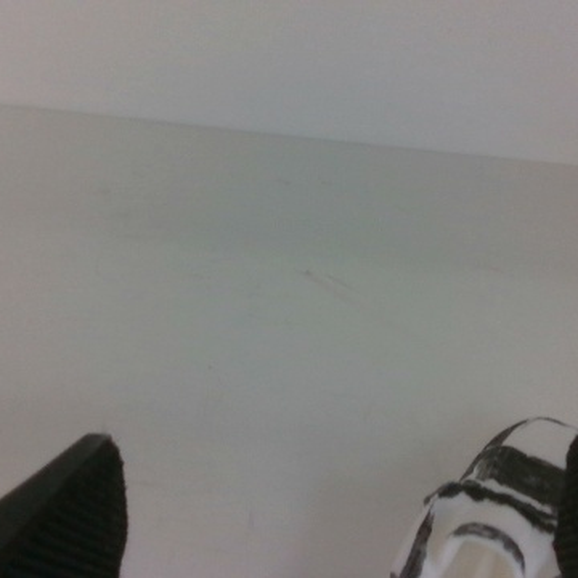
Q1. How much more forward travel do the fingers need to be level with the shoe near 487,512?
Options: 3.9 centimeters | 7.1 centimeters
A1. 7.1 centimeters

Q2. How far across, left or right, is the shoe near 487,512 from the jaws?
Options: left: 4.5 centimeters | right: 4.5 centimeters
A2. right: 4.5 centimeters

